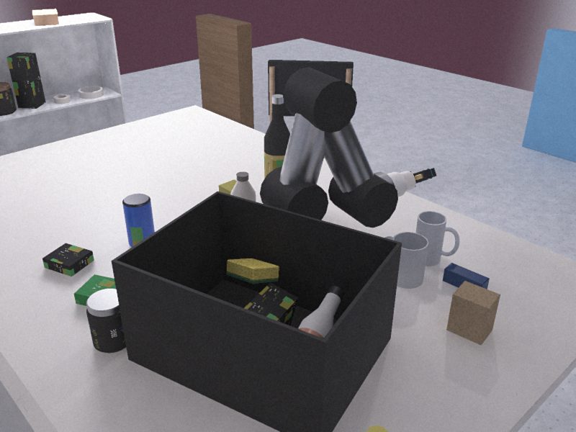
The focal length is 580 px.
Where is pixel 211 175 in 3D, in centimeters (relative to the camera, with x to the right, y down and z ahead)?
(-23.6, -12.5, 177.2)

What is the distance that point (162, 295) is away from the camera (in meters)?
0.931

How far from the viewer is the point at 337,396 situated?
0.902m

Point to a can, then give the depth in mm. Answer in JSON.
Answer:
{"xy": [138, 217], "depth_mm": 1358}

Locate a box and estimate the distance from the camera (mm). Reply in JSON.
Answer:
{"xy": [473, 312], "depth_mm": 1088}

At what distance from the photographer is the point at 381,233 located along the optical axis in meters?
1.471

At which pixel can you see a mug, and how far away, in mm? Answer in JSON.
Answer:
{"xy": [411, 258], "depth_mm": 1228}

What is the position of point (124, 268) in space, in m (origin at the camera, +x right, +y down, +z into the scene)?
(-0.271, 0.088, 0.953)

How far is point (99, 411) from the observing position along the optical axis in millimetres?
962

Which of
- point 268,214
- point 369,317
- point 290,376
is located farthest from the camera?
point 268,214

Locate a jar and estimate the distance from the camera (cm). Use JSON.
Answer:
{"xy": [105, 321], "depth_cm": 104.1}

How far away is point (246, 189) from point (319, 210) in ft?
0.677

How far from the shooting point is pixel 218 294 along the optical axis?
124.1 centimetres

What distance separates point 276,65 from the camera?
284.0 cm

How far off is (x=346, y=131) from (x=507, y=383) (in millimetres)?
580

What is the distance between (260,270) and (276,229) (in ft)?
0.360

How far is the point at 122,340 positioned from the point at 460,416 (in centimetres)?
61.6

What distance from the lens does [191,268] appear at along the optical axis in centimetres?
116.7

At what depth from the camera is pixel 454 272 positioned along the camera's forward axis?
1260 millimetres

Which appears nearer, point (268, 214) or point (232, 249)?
point (268, 214)

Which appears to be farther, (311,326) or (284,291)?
(284,291)
